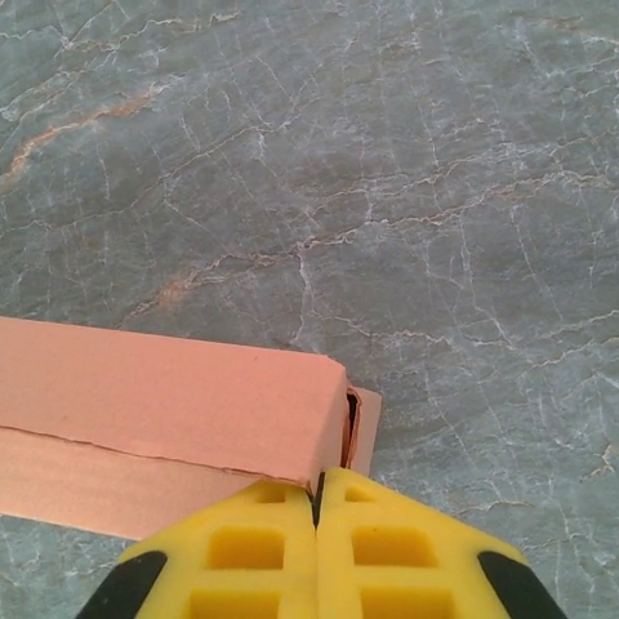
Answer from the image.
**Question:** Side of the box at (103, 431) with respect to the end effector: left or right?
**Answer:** Left, as far as I can tell.

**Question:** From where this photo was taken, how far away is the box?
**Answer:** Around 91 mm.

